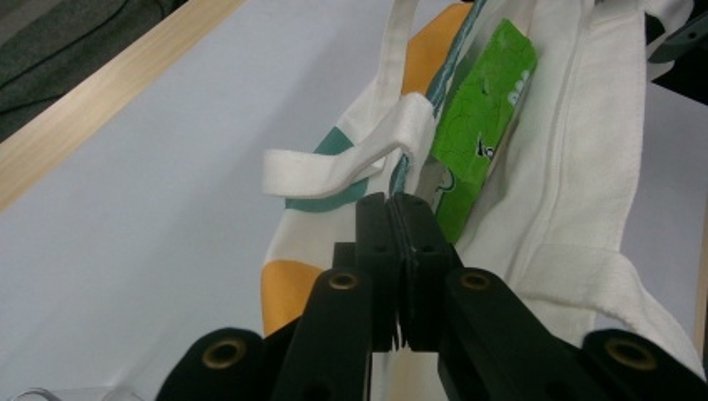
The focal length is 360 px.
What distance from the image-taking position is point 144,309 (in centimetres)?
24.7

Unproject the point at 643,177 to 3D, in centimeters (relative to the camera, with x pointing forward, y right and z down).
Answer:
(33.3, 26.8, -2.1)

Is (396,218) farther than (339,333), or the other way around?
(396,218)

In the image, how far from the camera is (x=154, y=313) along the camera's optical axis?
246mm

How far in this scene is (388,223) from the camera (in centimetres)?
9.4

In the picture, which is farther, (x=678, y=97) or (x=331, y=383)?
(x=678, y=97)

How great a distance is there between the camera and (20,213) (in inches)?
10.52

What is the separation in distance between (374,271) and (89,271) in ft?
0.86

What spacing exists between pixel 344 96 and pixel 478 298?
0.30 metres

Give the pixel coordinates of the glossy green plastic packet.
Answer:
[480,117]

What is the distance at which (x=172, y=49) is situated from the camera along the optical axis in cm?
35.8

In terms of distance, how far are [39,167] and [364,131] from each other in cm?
27.5

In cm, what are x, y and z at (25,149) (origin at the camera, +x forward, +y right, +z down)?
(30.8, -28.2, -4.4)

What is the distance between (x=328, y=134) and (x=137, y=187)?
0.16m

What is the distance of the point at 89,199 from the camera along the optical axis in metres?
0.28

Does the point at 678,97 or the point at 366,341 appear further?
the point at 678,97

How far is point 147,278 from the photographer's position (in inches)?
10.06

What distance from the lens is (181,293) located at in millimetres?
253
